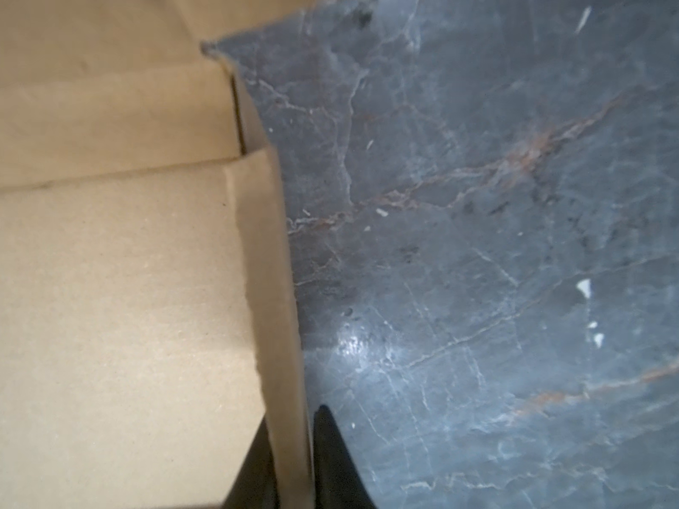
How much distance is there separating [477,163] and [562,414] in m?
0.115

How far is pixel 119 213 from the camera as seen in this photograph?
0.084 metres

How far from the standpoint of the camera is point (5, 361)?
0.295 ft

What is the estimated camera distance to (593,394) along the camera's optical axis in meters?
0.142

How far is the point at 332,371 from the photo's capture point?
120 millimetres

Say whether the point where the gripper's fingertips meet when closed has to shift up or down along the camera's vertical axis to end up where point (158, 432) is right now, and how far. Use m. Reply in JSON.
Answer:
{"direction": "down", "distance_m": 0.018}

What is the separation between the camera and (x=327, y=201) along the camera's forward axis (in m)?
0.101

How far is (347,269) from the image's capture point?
0.109 meters

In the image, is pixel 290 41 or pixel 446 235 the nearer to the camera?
pixel 290 41

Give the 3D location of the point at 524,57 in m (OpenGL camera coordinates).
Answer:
(0.057, 0.058, -0.099)

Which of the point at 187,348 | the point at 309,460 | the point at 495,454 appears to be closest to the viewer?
the point at 309,460

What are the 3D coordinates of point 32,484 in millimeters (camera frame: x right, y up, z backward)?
(-135, -95, -107)

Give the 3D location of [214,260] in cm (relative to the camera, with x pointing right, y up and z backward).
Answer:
(-4.4, -0.2, -9.3)

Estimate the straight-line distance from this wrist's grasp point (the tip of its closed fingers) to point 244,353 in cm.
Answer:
2.9

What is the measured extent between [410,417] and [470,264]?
0.068 m

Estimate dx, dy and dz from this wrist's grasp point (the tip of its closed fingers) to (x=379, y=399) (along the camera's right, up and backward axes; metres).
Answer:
(0.031, -0.008, -0.034)

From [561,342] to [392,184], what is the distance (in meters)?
0.096

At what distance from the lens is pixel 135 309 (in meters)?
0.093

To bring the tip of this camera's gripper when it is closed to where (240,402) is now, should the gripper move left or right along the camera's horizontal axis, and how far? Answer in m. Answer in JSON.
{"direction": "left", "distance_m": 0.025}

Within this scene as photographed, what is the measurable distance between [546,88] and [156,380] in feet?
0.545

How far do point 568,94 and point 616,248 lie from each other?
5.8 centimetres

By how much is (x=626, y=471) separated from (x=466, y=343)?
11.1 cm

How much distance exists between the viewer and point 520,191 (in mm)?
111

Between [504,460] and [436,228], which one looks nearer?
[436,228]

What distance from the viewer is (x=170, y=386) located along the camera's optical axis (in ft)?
0.337

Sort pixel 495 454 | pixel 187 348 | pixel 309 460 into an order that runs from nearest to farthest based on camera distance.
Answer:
1. pixel 309 460
2. pixel 187 348
3. pixel 495 454
